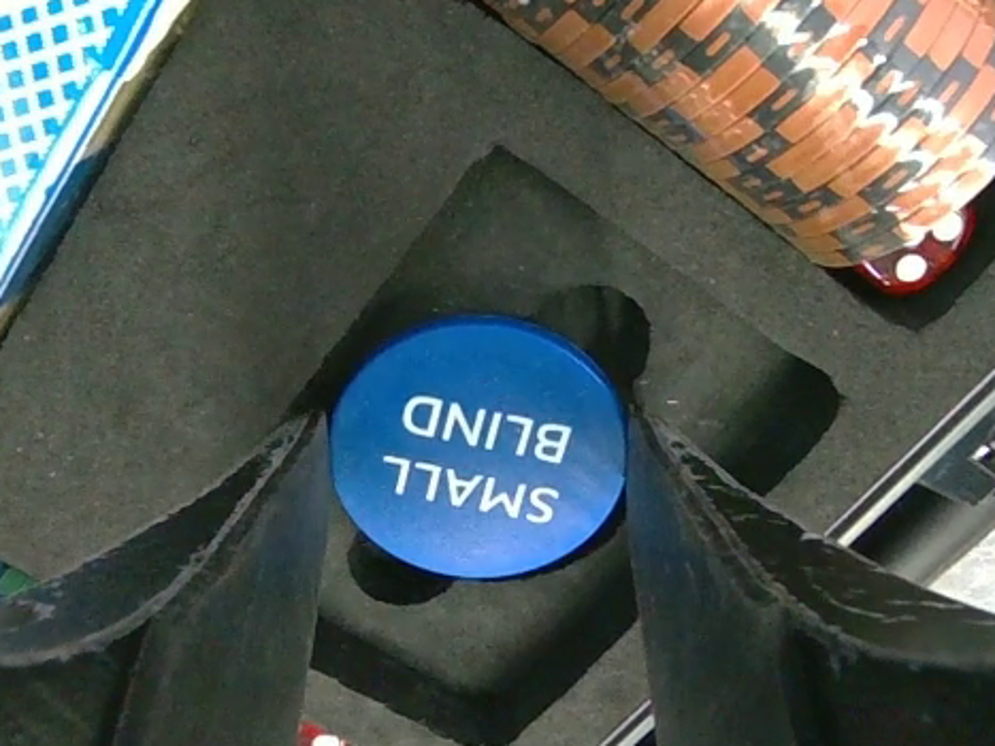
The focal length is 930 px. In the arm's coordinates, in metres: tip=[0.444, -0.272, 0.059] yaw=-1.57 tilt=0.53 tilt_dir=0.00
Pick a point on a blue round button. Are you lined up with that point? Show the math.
Blue round button: at (478, 444)
Going straight down, the gripper lands at: (479, 433)
Error right in the image: about 0.000 m
Error up in the image: about 0.000 m
Image right, in the arm's axes = (cos(yaw), sin(yaw)) = (cos(-1.57), sin(-1.57)) = (0.001, -1.000)
Image up, in the arm's axes = (-sin(yaw), cos(yaw)) = (1.000, 0.001)
Move = error right * image right + error up * image up = 0.000 * (0.001, -1.000) + 0.000 * (1.000, 0.001) = (0.000, 0.000) m
Target = tip + move = (0.444, -0.272) + (0.000, 0.000) = (0.444, -0.272) m
Length of the move = sqrt(0.000^2 + 0.000^2) = 0.000 m
Lined up (within 0.02 m)? 0.000 < 0.02, so yes
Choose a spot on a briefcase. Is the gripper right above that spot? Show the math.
Briefcase: at (278, 124)
Going straight down, the gripper lands at: (479, 433)
Error right in the image: about -0.025 m
Error up in the image: about 0.051 m
Image right, in the arm's axes = (cos(yaw), sin(yaw)) = (cos(-1.57), sin(-1.57)) = (0.001, -1.000)
Image up, in the arm's axes = (-sin(yaw), cos(yaw)) = (1.000, 0.001)
Move = error right * image right + error up * image up = -0.025 * (0.001, -1.000) + 0.051 * (1.000, 0.001) = (0.051, 0.025) m
Target = tip + move = (0.444, -0.272) + (0.051, 0.025) = (0.495, -0.247) m
Length of the move = sqrt(0.051^2 + 0.025^2) = 0.057 m
Lined up (within 0.02 m)? 0.057 >= 0.02, so no
